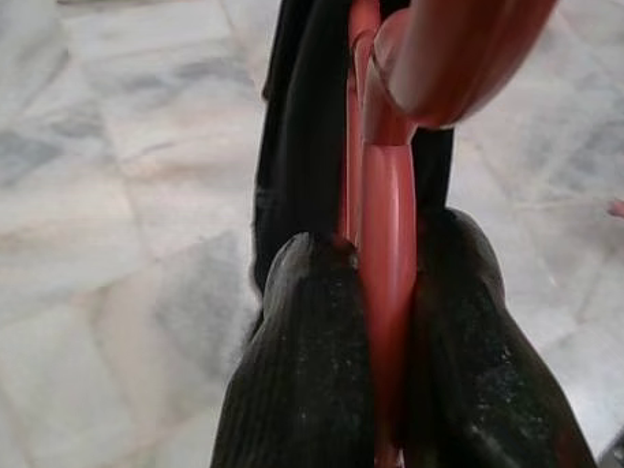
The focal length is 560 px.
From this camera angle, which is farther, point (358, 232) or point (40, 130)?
point (40, 130)

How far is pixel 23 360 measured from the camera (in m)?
0.83

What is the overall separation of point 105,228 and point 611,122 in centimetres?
91.7

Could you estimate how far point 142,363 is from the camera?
0.83m

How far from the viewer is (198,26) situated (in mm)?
1066

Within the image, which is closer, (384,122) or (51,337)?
(384,122)

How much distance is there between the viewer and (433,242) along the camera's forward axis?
0.257 feet

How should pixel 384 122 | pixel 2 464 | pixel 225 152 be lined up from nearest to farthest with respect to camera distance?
1. pixel 384 122
2. pixel 2 464
3. pixel 225 152

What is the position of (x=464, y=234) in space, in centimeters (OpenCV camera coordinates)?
(2.2, 0.0, 7.8)

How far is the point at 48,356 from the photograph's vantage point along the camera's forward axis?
836 mm

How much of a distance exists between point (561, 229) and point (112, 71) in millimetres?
852

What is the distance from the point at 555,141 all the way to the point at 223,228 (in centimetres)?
61.2

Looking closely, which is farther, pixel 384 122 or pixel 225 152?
pixel 225 152

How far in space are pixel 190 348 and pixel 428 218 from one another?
0.80 m

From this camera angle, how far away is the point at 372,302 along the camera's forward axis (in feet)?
0.24

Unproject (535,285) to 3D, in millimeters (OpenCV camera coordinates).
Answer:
(362, 83, 873)

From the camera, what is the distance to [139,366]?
82.7cm

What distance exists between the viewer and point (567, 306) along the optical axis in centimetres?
86.0

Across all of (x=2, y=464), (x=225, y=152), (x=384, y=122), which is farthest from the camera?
(x=225, y=152)

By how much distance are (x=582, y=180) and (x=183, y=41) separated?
2.555ft

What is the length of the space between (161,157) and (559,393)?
951 mm

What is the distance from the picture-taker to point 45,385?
82.0 centimetres

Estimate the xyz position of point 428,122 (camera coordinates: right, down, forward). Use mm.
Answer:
(15, -14, 68)
